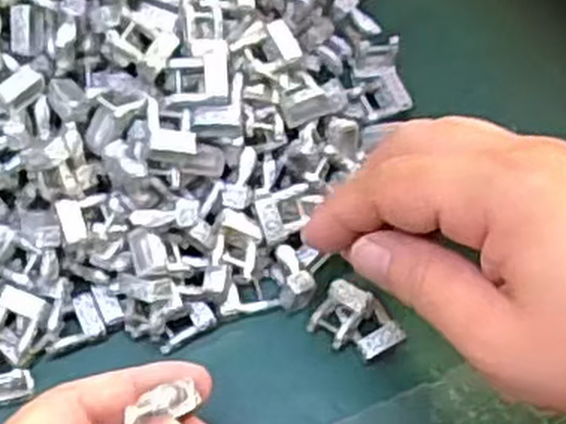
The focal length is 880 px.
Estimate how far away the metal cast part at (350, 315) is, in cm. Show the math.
Endpoints: (325, 293), (404, 340)
Actual size ≈ 3.3 cm
Size in pixels = sqrt((404 - 325)^2 + (340 - 293)^2) = 92 px
Distance = focal length * actual size / size in pixels = 880 * 3.3 / 92 = 31.6 cm
